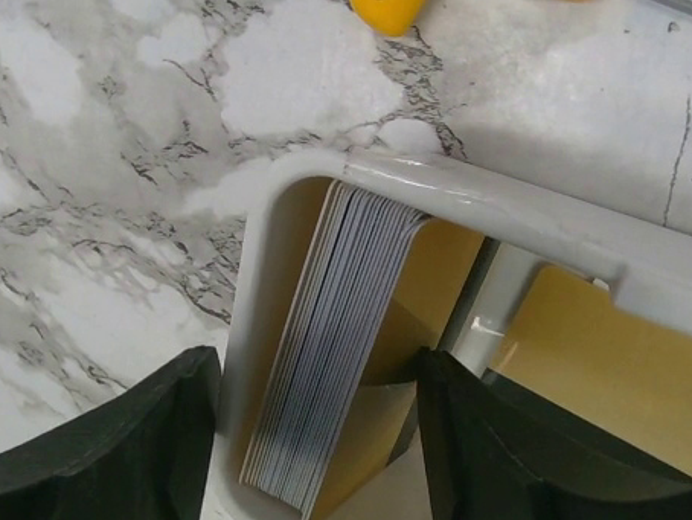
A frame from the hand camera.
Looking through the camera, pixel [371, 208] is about 4.6 in away.
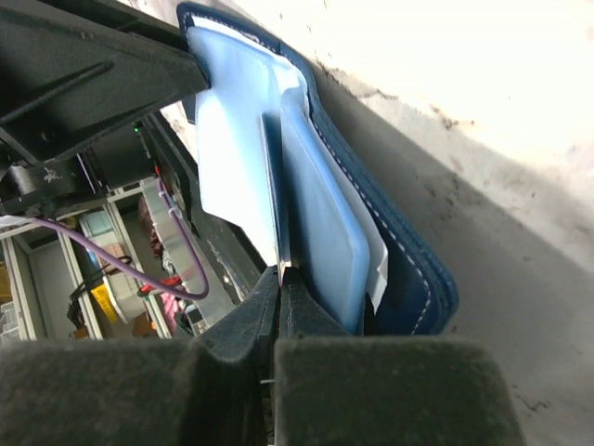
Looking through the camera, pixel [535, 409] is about 3.5 in away.
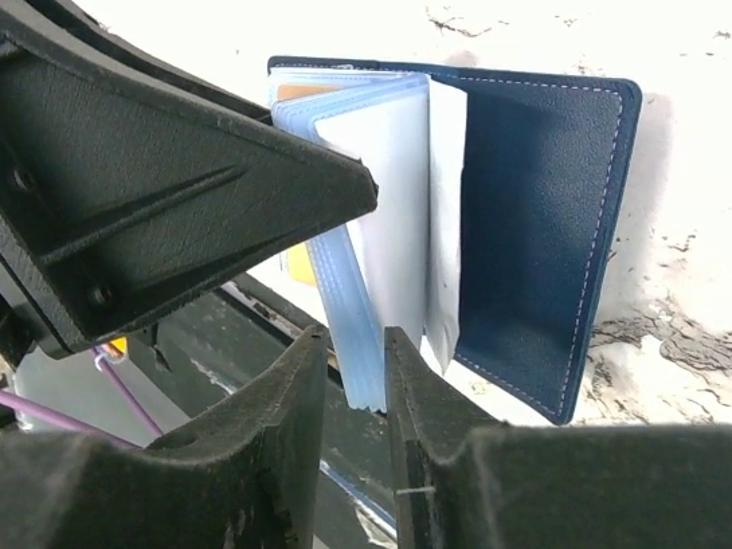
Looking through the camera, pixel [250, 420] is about 3.3 in away.
